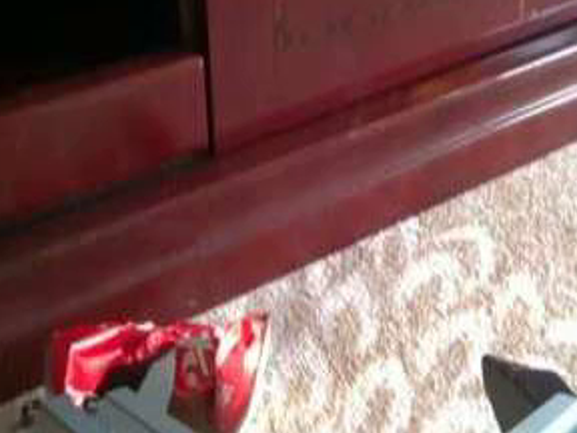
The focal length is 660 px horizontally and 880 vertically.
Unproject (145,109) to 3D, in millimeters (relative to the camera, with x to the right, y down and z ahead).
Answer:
(-82, -46, 370)

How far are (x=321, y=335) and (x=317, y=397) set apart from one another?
3.8cm

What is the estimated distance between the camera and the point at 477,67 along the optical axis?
472mm

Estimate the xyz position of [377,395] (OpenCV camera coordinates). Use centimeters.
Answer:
(5.1, 7.7, 38.2)

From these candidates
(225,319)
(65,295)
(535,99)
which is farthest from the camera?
(535,99)

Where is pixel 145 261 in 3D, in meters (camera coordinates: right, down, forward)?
(-0.086, 0.020, 0.392)

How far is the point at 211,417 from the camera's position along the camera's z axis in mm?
340

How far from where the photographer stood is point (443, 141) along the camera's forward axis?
0.472 meters

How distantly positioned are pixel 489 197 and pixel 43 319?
324 millimetres

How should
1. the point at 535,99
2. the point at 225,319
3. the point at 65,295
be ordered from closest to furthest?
1. the point at 65,295
2. the point at 225,319
3. the point at 535,99

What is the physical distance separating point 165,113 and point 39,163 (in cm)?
7.2

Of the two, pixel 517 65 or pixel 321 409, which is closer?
pixel 321 409

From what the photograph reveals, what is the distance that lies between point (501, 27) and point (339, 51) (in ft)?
0.471

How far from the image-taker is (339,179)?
0.440 metres

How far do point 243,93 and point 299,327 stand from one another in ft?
0.382

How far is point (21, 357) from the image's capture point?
376mm

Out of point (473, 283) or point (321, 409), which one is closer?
point (321, 409)

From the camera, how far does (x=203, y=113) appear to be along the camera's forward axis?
1.277ft

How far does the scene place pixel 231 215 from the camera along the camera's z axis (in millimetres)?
409

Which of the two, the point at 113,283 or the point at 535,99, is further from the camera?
the point at 535,99

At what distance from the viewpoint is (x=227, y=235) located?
0.414 meters

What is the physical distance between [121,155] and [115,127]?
0.014 metres

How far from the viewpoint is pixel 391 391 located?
384mm
